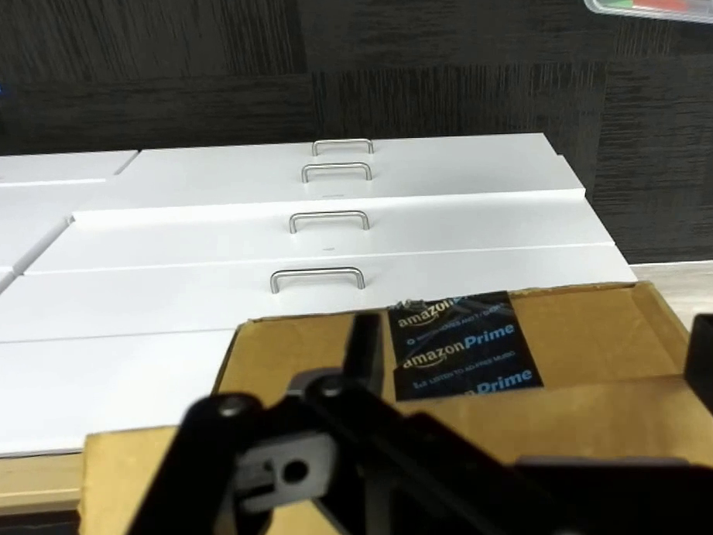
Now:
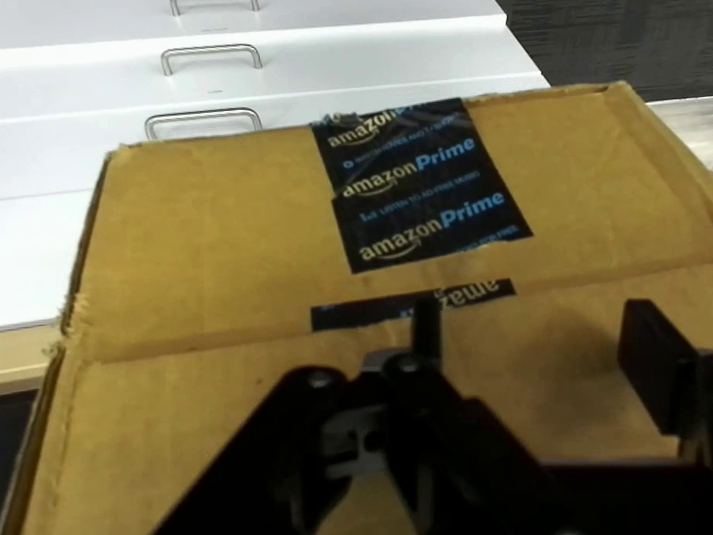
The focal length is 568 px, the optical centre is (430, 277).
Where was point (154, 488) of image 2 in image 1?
out of view
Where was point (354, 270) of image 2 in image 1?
hidden
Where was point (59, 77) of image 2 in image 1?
[208, 232]
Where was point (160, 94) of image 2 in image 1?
[285, 248]
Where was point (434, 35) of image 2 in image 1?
[520, 204]
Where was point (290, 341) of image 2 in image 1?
hidden
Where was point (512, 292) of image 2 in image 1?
hidden
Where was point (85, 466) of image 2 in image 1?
out of view
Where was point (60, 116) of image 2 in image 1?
[205, 265]
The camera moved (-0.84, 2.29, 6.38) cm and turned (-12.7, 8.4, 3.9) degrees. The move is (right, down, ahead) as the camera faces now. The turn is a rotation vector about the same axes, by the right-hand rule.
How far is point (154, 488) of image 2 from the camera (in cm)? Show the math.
Match in image 1: out of view, so can't triangulate
Depth by eye ≈ 14.9 cm
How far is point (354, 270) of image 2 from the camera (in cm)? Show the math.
Match in image 1: hidden, so can't triangulate
Depth by eye ≈ 19.7 cm
